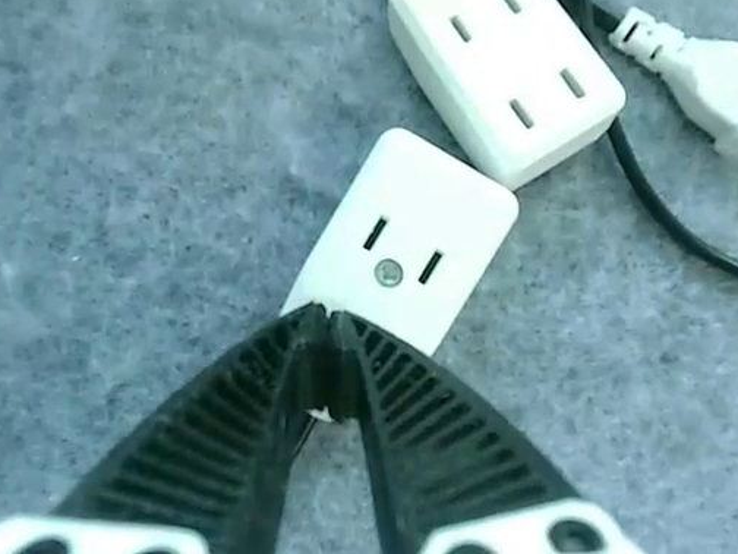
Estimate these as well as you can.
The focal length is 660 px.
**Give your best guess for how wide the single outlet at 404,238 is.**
2.8 centimeters

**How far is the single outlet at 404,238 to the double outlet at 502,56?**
4.1 centimeters

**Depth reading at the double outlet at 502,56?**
12.8 centimeters

